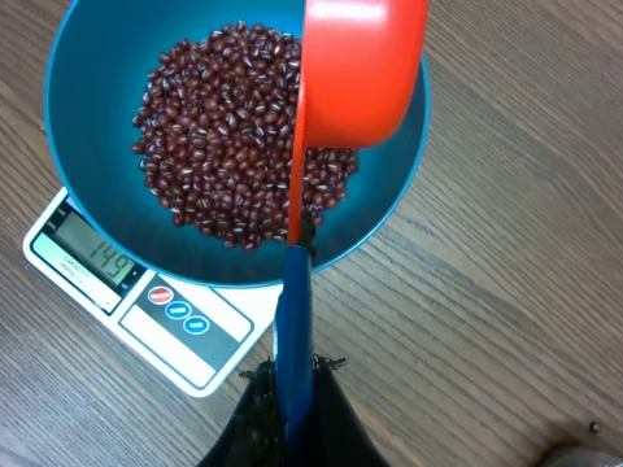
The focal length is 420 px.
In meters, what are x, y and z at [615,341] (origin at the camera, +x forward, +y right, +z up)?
(0.284, 0.204, -0.073)

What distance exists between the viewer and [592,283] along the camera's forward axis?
286 millimetres

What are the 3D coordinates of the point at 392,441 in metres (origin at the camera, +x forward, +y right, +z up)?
(0.274, 0.053, -0.136)

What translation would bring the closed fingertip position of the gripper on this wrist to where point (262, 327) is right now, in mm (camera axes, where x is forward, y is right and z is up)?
(159, -28, -22)

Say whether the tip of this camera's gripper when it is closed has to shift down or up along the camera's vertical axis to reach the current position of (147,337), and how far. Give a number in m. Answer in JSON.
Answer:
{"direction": "down", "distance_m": 0.030}

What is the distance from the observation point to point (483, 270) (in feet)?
0.928

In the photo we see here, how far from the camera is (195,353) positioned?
255 mm

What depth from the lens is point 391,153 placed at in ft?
0.683

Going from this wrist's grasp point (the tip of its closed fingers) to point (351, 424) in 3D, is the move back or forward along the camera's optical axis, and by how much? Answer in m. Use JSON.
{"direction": "back", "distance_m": 0.030}

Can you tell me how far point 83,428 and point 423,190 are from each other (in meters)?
0.270

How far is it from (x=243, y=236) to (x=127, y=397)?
13.9 cm

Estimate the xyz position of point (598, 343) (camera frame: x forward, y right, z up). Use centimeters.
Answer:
(28.3, 19.3, -7.4)

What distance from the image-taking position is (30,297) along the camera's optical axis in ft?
0.883

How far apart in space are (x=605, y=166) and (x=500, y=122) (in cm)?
7.9

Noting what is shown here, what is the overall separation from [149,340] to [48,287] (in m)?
0.080

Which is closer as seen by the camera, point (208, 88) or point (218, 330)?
point (208, 88)

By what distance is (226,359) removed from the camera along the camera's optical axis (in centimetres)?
25.5

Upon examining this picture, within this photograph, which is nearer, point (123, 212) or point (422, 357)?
point (123, 212)

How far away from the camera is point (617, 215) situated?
28.9cm

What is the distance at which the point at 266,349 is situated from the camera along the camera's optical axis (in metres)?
0.274

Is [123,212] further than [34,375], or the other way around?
[34,375]

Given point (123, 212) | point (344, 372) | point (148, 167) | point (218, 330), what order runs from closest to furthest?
1. point (123, 212)
2. point (148, 167)
3. point (218, 330)
4. point (344, 372)

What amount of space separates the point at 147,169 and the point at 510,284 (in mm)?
238

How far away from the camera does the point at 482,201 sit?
0.937 ft

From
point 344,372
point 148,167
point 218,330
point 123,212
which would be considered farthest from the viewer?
point 344,372

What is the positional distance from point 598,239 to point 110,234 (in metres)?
0.302

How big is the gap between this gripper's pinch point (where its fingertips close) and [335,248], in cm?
9.7
